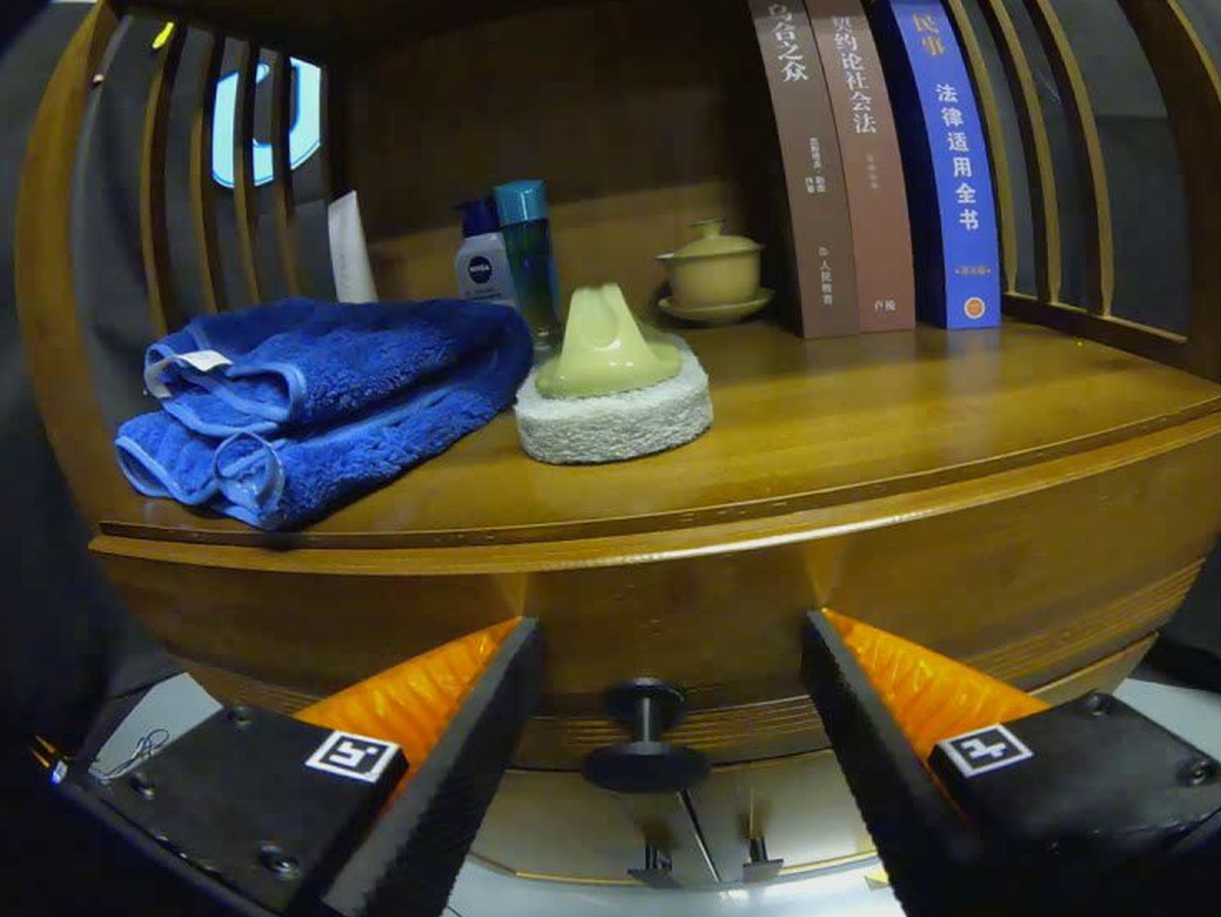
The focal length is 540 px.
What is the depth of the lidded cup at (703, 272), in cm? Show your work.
Physical size ≈ 6.6 cm
Edge pixels: (666, 272), (761, 272)
Size in pixels = 761 - 666 = 95 px
Distance from the camera = focal length * physical size / size in pixels = 540 * 6.6 / 95 = 37.5 cm
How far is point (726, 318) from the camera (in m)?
0.378
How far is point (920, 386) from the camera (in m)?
0.210
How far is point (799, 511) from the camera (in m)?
0.140
